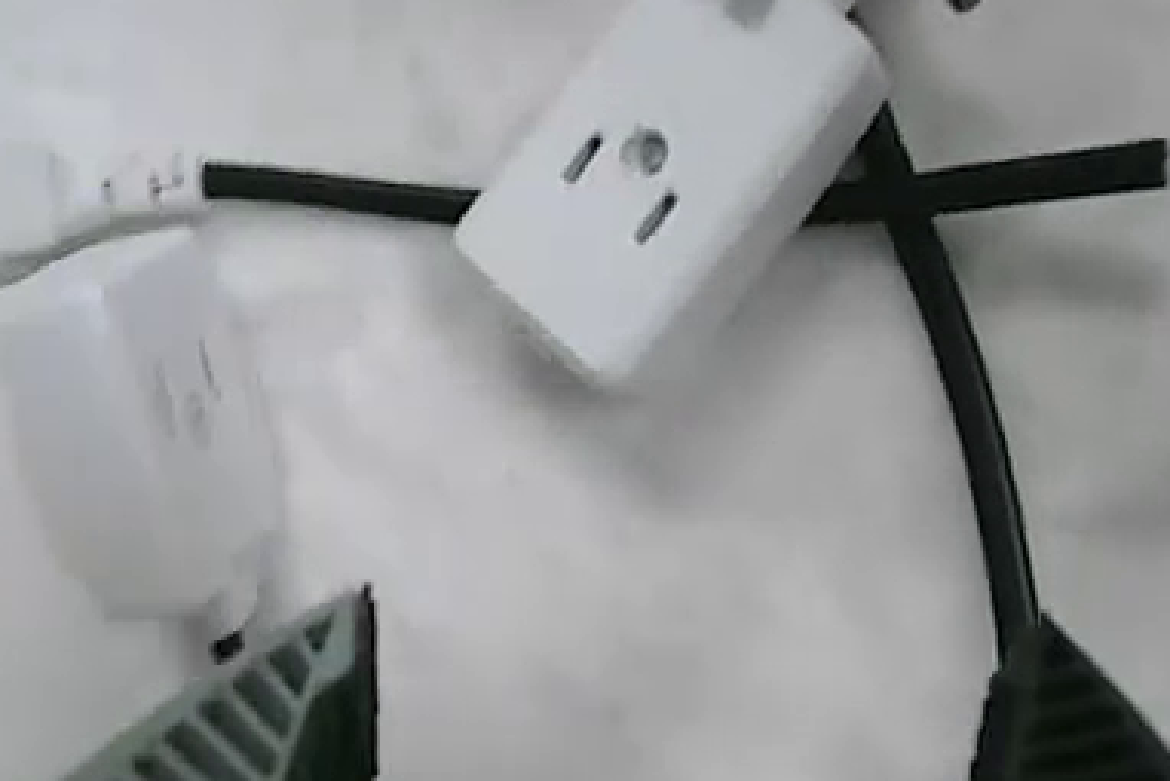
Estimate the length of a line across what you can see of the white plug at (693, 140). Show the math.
Physical span ≈ 2.9 cm
Edges: (591, 58), (797, 223)
Apparent span = √((797 - 591)² + (223 - 58)²) = 264 px
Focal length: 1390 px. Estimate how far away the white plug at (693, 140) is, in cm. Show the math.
Depth = focal length · physical span / apparent span = 1390 · 2.9 / 264 = 15.3 cm
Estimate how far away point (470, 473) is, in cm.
18.0
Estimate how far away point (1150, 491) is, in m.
0.157
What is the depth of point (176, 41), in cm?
18.3
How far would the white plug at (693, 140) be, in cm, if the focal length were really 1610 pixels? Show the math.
Depth = focal length · physical span / apparent span = 1610 · 2.9 / 264 = 17.7 cm
